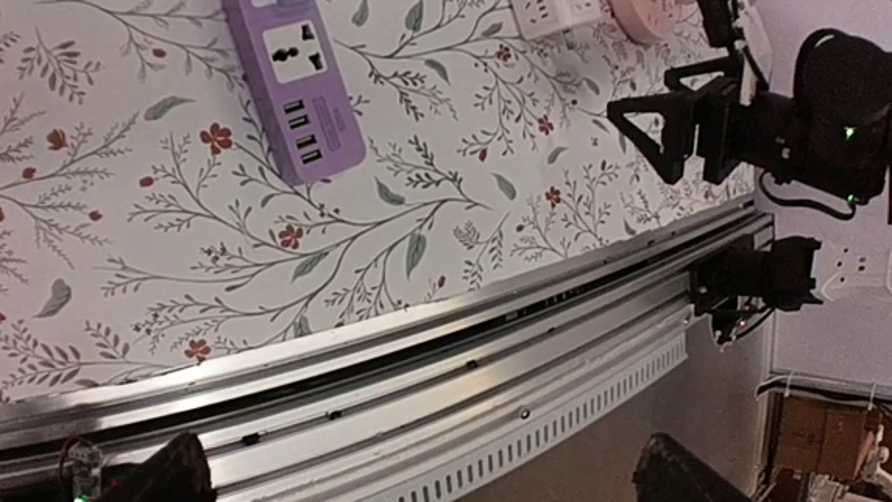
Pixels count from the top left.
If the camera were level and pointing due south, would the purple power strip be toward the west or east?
East.
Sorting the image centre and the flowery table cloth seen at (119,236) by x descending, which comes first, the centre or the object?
The centre.
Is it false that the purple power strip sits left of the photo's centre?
No.
